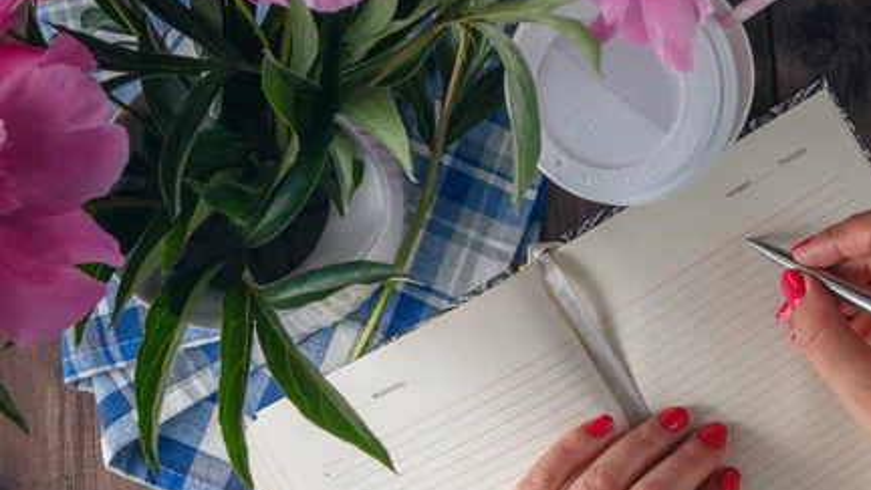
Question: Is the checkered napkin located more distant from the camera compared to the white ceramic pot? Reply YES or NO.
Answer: YES

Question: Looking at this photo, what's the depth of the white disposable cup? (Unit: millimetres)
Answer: 738 mm

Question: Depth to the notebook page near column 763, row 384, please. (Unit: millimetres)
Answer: 775 mm

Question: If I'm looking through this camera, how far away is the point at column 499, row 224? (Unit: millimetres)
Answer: 771 mm

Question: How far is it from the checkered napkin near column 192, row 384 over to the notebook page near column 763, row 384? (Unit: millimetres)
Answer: 260 mm

